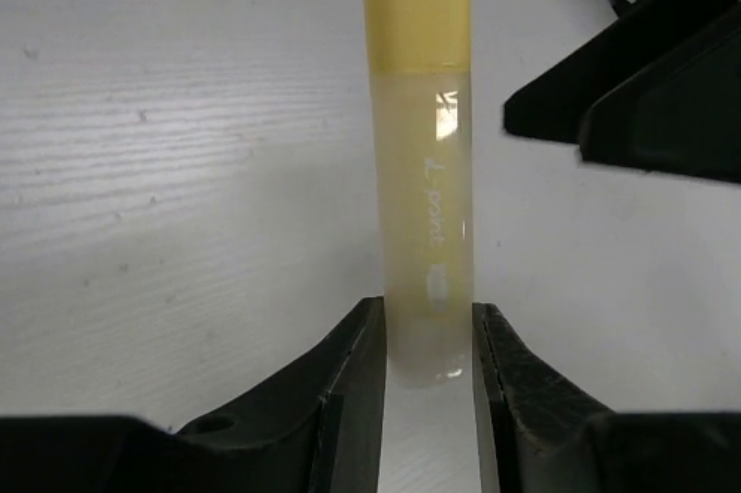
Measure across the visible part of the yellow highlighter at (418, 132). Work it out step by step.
Real size: about 2.2 cm
Edges: (376, 134), (471, 131)
Apparent size = sqrt((471 - 376)^2 + (134 - 131)^2) = 95 px
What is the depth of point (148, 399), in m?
0.22
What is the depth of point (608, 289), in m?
0.40
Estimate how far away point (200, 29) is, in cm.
25.2
